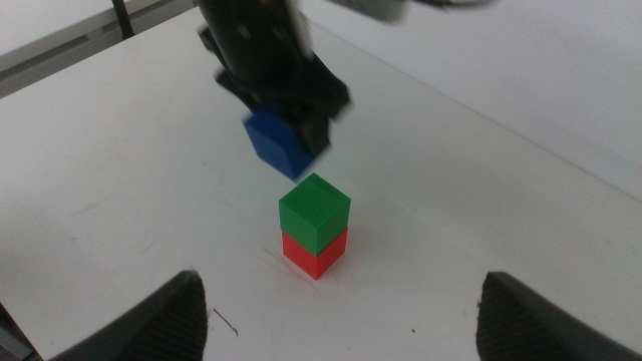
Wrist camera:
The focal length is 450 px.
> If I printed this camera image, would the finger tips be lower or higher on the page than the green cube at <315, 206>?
lower
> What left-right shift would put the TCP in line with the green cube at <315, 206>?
0.5 in to the left
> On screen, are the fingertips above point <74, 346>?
yes
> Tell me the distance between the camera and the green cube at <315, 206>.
17.0 in
